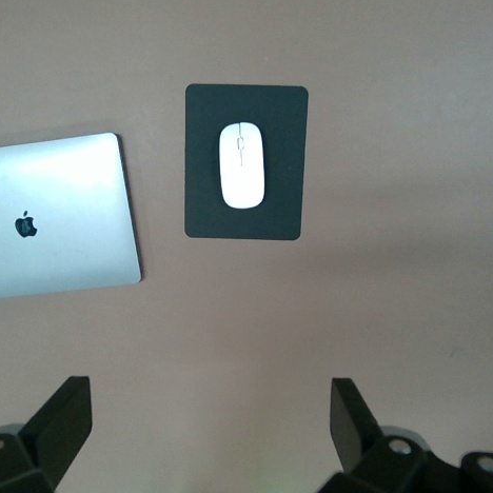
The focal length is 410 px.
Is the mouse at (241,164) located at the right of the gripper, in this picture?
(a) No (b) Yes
(b) Yes
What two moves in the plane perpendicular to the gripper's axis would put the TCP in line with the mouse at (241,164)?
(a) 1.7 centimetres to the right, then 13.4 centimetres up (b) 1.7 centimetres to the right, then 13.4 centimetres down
(a) 1.7 centimetres to the right, then 13.4 centimetres up
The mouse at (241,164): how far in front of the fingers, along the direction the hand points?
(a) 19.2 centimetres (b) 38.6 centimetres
(b) 38.6 centimetres
